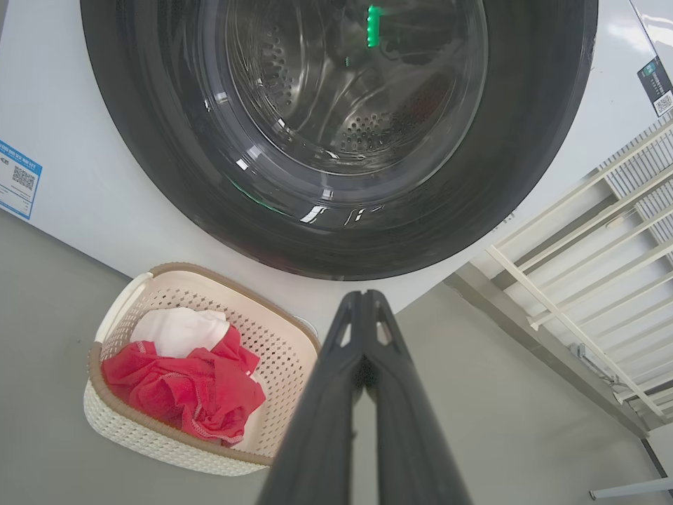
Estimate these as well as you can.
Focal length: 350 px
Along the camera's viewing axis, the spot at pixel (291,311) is 22.9 inches out.
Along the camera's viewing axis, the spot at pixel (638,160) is 47.6 inches out.
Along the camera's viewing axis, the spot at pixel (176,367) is 16.4 inches out.
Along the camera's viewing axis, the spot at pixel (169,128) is 15.0 inches out.
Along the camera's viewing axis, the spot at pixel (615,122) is 14.2 inches out.
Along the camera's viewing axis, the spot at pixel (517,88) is 12.7 inches out.
